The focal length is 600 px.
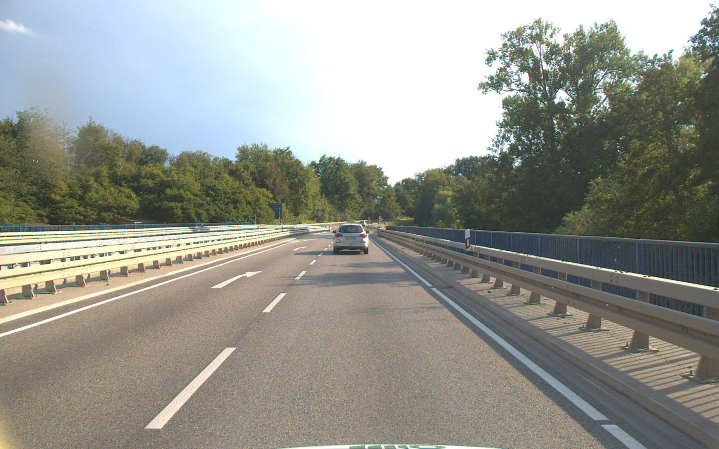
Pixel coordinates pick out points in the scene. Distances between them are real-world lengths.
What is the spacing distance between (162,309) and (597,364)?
717cm

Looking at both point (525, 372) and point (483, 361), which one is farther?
point (483, 361)

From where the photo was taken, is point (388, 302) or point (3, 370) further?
point (388, 302)

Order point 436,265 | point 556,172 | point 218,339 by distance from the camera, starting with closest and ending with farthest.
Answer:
point 218,339 < point 436,265 < point 556,172

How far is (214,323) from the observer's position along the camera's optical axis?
30.1 ft

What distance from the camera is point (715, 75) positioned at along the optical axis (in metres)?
25.8

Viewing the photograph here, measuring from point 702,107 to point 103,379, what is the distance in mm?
28668

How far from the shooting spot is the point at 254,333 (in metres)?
8.42

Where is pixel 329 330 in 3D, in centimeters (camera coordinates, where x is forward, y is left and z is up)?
(860, 51, -149)

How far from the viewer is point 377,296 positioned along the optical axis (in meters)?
12.2

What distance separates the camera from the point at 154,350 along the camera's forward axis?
722cm

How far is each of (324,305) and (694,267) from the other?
5.96 meters

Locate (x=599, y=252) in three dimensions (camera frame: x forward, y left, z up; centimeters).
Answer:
(1103, -427, -56)

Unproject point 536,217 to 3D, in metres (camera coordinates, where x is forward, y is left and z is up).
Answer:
(79.76, -22.51, 0.42)

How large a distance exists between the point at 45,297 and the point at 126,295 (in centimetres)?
149

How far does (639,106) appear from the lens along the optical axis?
29.8 m

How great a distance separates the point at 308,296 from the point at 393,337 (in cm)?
445

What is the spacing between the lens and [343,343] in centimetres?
766

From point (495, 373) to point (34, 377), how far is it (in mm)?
4579

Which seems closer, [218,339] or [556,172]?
[218,339]

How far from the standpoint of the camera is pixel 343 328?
346 inches

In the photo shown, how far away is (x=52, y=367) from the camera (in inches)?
248

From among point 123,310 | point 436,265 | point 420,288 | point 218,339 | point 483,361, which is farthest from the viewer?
point 436,265
